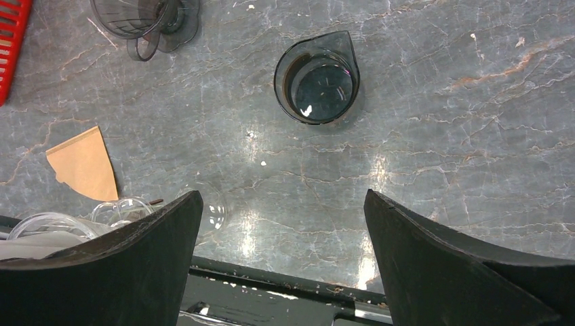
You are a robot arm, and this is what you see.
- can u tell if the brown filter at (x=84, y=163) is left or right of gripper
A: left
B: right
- A
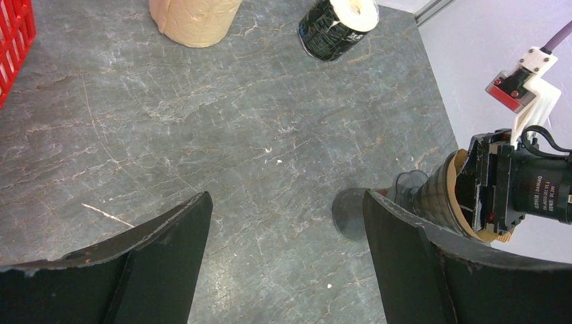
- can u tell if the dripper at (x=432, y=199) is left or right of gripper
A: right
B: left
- A
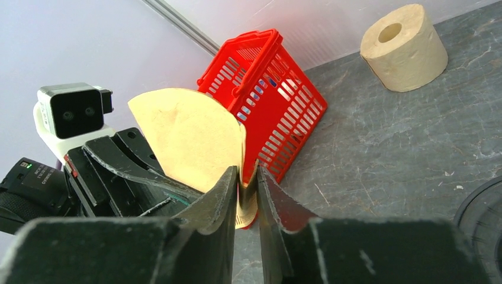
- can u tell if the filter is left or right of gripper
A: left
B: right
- A
